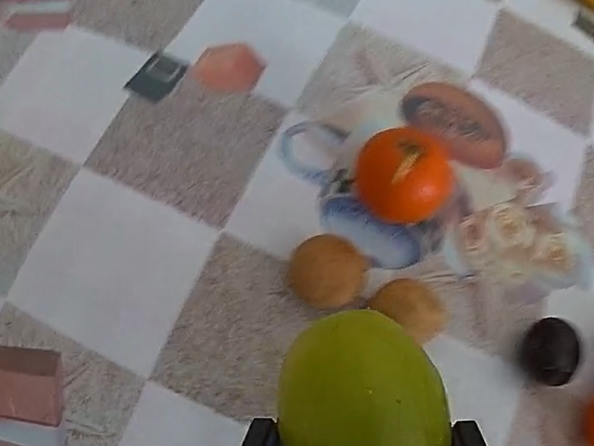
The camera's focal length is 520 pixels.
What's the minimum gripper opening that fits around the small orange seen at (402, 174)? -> about 1.4 in
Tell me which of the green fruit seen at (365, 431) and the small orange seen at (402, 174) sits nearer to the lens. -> the green fruit
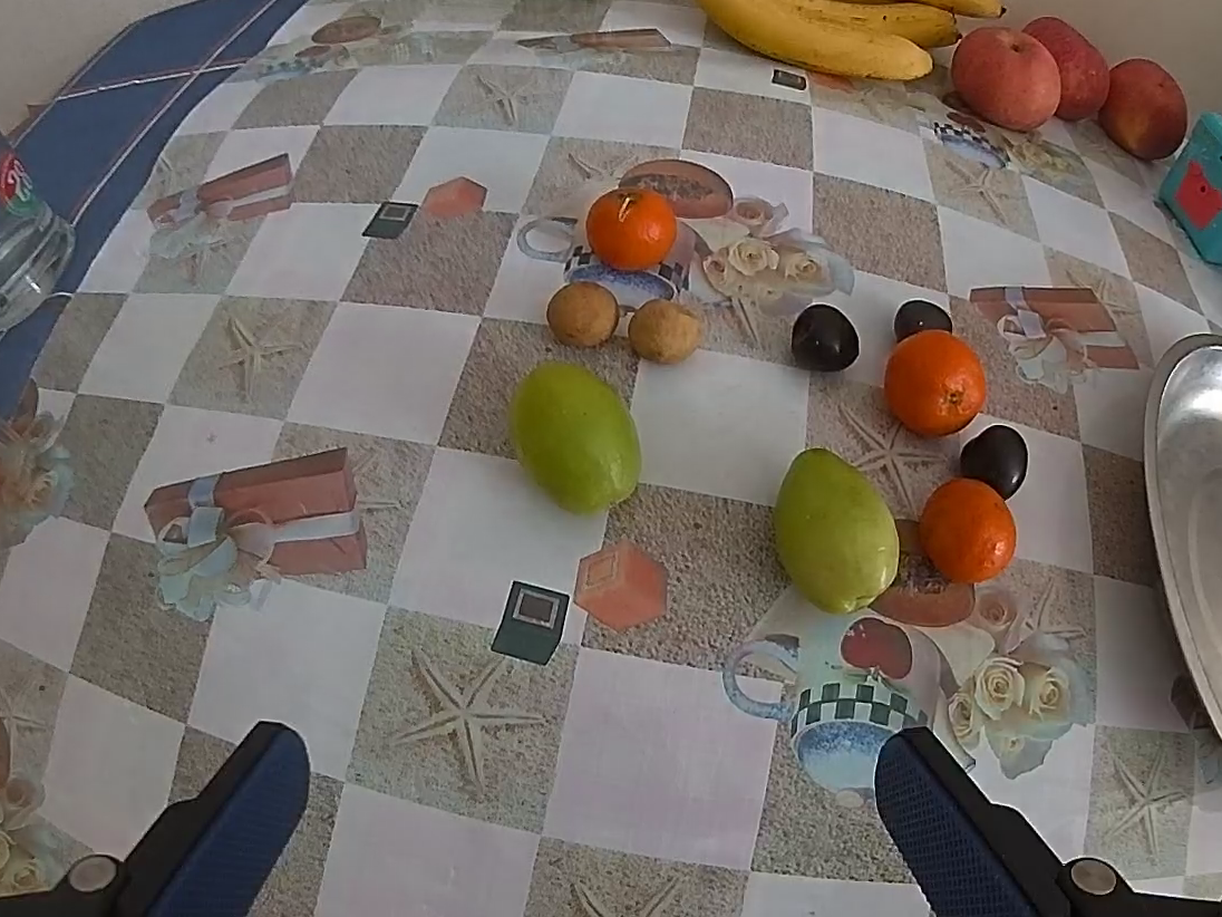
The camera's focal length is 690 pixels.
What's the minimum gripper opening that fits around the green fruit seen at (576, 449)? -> about 1.4 in
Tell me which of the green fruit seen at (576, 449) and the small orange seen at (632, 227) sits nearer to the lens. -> the green fruit
